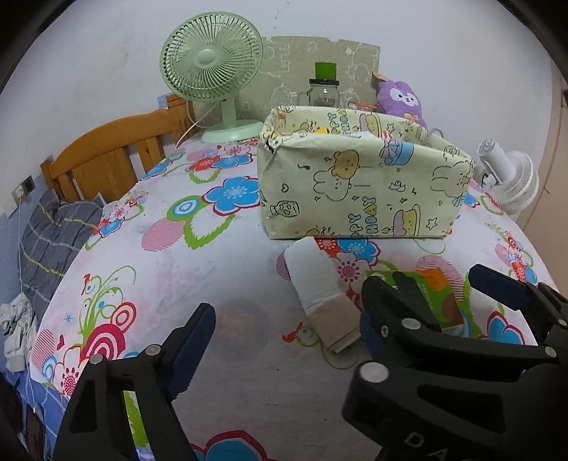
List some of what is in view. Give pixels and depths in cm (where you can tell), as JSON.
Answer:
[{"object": "green fan", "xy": [212, 67], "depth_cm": 29.3}, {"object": "green lid", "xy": [325, 71], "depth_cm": 37.3}, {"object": "wooden headboard", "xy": [106, 159]}, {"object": "purple plush", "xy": [401, 99], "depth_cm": 42.0}, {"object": "pale yellow cartoon-print box", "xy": [355, 191], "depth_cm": 16.0}, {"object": "white fan", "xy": [511, 181]}]

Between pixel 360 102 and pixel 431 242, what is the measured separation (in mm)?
545

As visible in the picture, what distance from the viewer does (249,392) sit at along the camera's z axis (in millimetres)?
109

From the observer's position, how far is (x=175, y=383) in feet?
0.20

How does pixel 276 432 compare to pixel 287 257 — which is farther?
pixel 287 257

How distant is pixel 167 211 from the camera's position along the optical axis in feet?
0.82

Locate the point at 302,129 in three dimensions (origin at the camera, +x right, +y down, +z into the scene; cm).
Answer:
(2.1, -15.4, 25.3)

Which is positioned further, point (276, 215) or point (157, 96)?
point (157, 96)

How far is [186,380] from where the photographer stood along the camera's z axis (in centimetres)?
6.8

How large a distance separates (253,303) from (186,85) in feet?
1.45

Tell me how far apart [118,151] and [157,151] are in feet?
0.61

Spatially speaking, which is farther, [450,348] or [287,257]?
[287,257]

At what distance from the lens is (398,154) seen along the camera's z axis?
0.13 meters

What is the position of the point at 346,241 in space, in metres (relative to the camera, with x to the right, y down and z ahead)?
(0.056, -0.006, 0.200)

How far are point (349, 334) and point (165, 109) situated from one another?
72.3 cm

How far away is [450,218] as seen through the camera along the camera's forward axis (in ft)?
0.57

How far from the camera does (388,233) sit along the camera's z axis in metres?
0.19

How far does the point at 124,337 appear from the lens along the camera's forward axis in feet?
0.42
